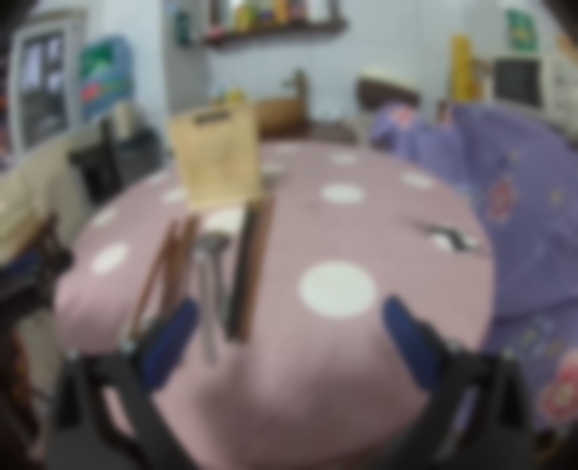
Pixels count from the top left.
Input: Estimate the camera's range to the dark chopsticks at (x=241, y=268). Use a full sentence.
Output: In camera coordinates, the dark chopsticks at (x=241, y=268) has a depth of 0.229m.
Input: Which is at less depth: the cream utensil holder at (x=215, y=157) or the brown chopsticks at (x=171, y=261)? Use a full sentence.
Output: Between the cream utensil holder at (x=215, y=157) and the brown chopsticks at (x=171, y=261), the one that comes first in depth is the brown chopsticks.
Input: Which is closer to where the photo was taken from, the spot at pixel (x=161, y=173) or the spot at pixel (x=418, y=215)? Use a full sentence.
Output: Between the spot at pixel (x=161, y=173) and the spot at pixel (x=418, y=215), the one that comes first in depth is the spot at pixel (x=418, y=215).
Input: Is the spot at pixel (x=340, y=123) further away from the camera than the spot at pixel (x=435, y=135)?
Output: yes
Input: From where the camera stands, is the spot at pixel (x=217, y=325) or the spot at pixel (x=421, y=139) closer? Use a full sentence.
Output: For the spot at pixel (x=217, y=325) versus the spot at pixel (x=421, y=139), closer to the camera is the spot at pixel (x=217, y=325).
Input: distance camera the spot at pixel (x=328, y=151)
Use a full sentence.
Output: The z-distance from the camera to the spot at pixel (x=328, y=151) is 0.587m.
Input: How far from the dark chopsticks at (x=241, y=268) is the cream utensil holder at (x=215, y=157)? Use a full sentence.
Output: The cream utensil holder at (x=215, y=157) and the dark chopsticks at (x=241, y=268) are 0.180m apart.
